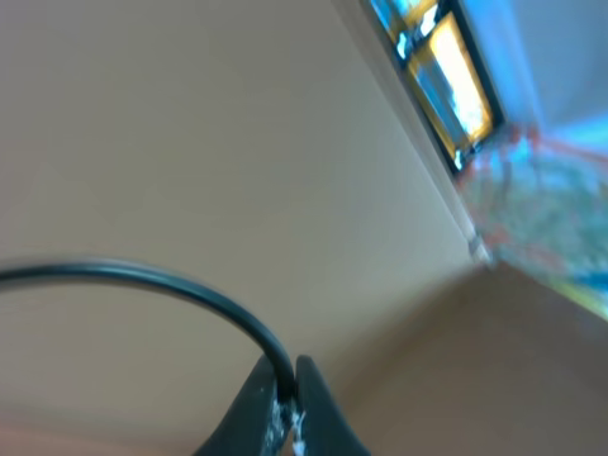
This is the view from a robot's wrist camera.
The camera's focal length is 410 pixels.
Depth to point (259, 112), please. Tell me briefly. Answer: Roughly 54.3 centimetres.
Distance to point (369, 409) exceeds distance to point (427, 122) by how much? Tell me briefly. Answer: By about 39.6 centimetres.
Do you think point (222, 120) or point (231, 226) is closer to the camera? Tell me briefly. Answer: Point (222, 120).
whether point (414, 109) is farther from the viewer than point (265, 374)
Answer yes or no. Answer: yes
